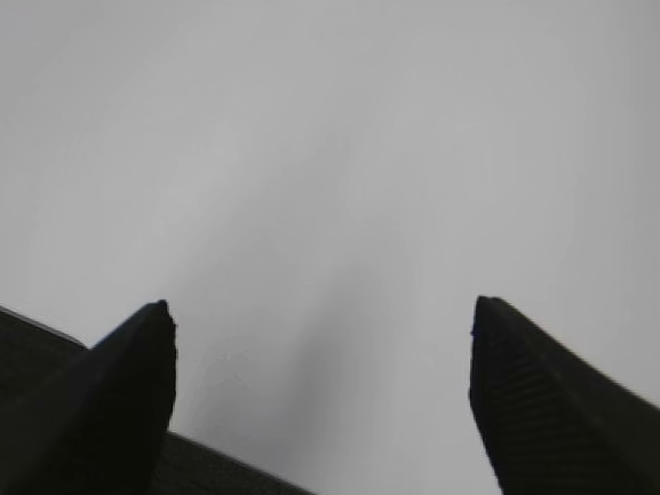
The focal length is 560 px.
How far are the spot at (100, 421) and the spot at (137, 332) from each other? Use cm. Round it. 2 centimetres
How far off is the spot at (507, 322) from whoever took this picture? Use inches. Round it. 4 inches
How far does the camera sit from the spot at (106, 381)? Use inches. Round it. 3 inches
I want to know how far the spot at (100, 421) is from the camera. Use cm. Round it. 9 centimetres
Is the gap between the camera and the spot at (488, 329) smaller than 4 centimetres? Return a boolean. false
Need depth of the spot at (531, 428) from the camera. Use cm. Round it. 9 centimetres
